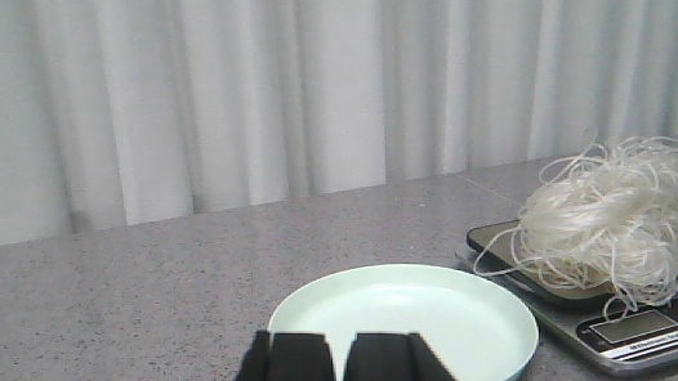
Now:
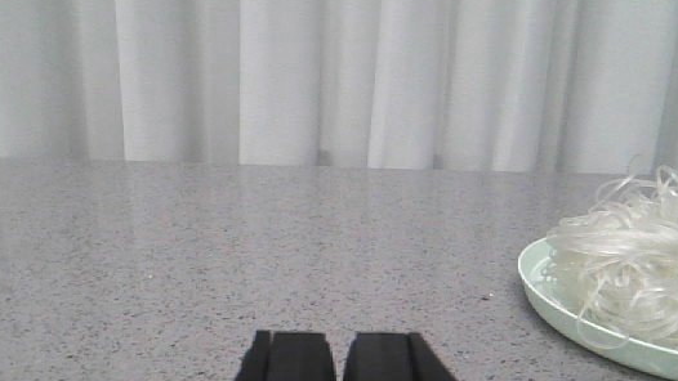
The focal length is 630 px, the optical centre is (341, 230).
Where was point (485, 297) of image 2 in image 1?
hidden
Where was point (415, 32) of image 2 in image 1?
[147, 89]
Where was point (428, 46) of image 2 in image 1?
[163, 100]
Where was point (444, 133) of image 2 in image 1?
[198, 176]
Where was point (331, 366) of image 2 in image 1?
on the gripper
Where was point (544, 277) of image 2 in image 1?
hidden
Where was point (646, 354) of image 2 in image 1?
out of view
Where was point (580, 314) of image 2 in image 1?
out of view
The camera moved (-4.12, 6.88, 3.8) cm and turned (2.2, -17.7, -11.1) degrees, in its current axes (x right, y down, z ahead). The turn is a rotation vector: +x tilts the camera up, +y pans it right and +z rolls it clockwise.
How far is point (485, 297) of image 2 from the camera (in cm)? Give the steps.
In image 1: hidden, so can't triangulate
Depth by eye ~ 39.0 cm
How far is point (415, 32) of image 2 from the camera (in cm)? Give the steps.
In image 1: (147, 89)
Lens distortion: small
Without the rotation = (147, 89) rotated by (-2.2, 17.7, 11.1) degrees = (374, 104)
Shift in y = 104 - 32 = 72 px
Pixels from centre = 104 - 230 = -126 px
Depth = (focal length * move down - pixels from centre * move ahead) / shift = (630 * 6.88 - (-126) * 3.8) / 72 = (4334.4 - (-478.8)) / 72 = 4813.2 / 72 = 66.8 cm
